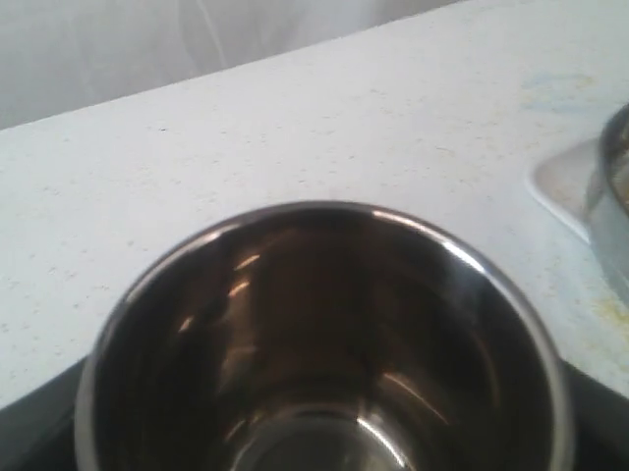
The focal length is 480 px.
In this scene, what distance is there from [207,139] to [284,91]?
0.092m

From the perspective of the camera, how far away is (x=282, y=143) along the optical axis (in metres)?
0.412

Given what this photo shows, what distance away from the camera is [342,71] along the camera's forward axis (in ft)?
1.570

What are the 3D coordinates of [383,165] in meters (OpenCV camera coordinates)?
(0.055, -0.038, 0.376)

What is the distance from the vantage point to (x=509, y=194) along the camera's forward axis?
1.110 feet

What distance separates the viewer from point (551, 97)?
1.333 ft

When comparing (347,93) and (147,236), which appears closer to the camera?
(147,236)

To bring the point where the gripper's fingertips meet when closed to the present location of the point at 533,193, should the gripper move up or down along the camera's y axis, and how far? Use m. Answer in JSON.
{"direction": "up", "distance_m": 0.046}

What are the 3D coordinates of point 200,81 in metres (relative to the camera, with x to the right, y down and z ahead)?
(-0.117, -0.137, 0.502)

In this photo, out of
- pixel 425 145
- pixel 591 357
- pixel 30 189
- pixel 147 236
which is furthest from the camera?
pixel 30 189

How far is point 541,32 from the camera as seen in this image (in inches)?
18.72

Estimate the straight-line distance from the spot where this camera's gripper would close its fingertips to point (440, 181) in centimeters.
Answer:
26.0

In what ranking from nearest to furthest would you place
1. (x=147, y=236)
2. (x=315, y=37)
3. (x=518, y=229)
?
(x=518, y=229), (x=147, y=236), (x=315, y=37)

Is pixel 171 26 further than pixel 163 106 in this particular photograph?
Yes

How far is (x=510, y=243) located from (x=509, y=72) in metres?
0.202

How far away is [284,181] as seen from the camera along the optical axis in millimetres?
379

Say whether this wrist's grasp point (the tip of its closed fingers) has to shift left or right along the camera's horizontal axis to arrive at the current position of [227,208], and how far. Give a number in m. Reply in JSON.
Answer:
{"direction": "left", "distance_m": 0.066}

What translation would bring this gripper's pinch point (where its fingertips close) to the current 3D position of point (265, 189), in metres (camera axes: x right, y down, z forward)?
(-0.038, -0.051, 0.255)

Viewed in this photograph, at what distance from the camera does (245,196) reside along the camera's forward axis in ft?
1.221

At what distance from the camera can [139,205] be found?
38.1 centimetres

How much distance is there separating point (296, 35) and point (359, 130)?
236mm

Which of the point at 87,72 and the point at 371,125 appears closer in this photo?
the point at 371,125

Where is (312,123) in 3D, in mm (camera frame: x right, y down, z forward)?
(-1, -80, 426)

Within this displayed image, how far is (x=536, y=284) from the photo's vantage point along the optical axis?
28.7cm

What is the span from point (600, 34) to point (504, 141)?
0.609 ft

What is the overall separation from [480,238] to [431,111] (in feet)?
0.475

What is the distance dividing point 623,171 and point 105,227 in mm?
371
